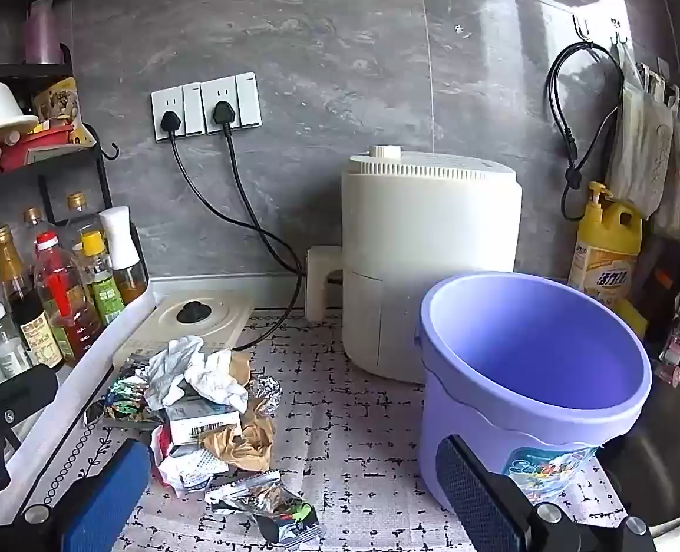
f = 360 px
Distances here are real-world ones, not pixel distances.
est. distance the point at x=78, y=551 to the point at x=412, y=381	40.3 cm.
est. distance the point at x=98, y=294 to the point at x=130, y=424	26.5 cm.
est. distance the point at x=538, y=317 to the point at x=350, y=384	23.6 cm.
farther from lens, the point at x=130, y=424 or the point at x=98, y=294	The point at x=98, y=294.
estimated depth of the point at x=361, y=227	37.4 cm.
sensor-to-point at x=350, y=384 distance	42.9 cm.
